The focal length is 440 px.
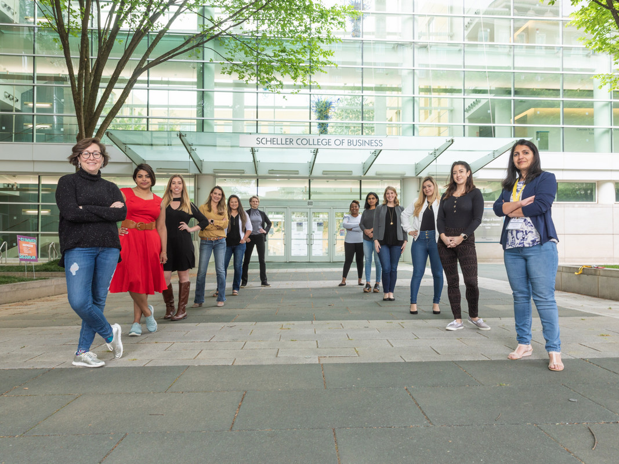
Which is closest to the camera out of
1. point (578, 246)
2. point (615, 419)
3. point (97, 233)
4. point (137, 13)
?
point (615, 419)

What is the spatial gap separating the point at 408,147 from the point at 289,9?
635 cm

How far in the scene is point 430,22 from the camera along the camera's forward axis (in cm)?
1961

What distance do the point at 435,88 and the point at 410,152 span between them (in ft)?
15.5

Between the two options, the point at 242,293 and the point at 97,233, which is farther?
the point at 242,293

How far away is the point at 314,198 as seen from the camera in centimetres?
1901

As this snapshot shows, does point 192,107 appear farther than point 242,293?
Yes

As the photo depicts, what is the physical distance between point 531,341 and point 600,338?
956 millimetres

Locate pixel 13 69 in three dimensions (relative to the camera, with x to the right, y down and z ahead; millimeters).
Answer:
(-12508, -6845, 18847)

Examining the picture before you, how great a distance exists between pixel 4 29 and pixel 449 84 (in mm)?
19174

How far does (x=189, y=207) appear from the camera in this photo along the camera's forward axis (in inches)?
238

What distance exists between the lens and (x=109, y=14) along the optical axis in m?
10.4

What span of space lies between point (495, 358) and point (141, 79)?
18.7 metres

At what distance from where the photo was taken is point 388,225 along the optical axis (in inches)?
285

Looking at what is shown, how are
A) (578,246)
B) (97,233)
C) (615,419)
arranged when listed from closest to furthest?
(615,419) < (97,233) < (578,246)

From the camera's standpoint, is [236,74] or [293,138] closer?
[293,138]

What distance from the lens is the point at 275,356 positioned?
157 inches

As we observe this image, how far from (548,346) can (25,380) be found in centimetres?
408

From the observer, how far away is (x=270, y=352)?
412 centimetres

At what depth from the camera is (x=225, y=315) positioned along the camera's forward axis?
6.22 metres

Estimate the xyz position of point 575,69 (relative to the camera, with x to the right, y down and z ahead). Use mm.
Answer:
(11966, -7329, 19757)

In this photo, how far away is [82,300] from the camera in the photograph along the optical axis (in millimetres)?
3527

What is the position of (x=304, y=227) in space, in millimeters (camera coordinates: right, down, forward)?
(-195, -211, 18801)
